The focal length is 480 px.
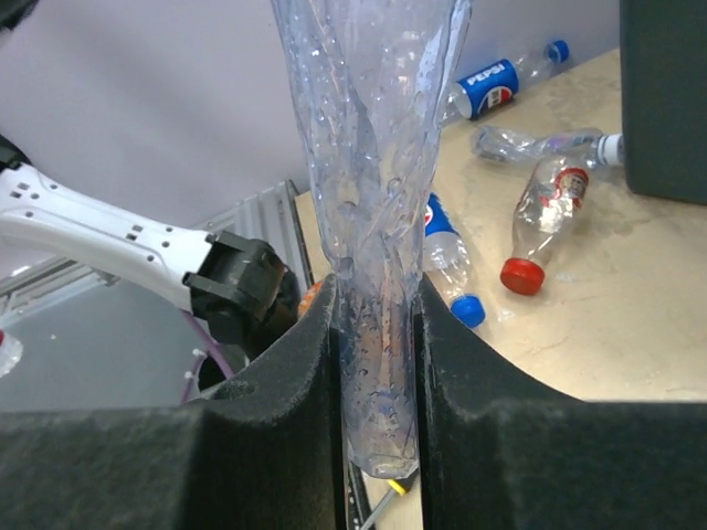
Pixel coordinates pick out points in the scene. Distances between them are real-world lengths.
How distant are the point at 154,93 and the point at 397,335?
1.831 ft

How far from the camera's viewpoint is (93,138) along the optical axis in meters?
0.57

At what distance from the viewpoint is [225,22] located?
0.55 m

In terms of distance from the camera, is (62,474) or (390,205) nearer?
(62,474)

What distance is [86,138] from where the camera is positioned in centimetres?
57.3

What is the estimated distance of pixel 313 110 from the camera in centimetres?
10.8

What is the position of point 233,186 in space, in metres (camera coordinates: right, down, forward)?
(-0.158, -0.104, 0.642)

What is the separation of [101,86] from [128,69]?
0.121 ft

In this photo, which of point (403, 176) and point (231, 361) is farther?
point (231, 361)

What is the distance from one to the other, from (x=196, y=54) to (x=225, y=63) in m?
0.03

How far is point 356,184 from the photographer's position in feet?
0.35

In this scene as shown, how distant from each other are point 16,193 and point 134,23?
268 mm

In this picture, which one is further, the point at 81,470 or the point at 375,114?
the point at 375,114

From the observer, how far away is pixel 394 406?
0.378 ft

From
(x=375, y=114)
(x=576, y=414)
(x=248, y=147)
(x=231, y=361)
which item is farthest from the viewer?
(x=248, y=147)

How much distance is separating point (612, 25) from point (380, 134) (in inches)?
28.22

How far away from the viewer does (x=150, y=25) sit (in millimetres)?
529

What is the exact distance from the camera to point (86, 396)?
0.56 metres

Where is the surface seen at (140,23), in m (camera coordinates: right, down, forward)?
(-0.230, -0.261, 0.525)

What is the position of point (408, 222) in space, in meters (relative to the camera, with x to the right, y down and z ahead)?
(0.013, -0.010, 0.110)

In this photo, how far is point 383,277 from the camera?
0.11 meters

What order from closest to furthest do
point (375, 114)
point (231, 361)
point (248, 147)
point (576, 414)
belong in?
point (576, 414) → point (375, 114) → point (231, 361) → point (248, 147)

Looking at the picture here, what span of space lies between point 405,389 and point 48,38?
58.3cm
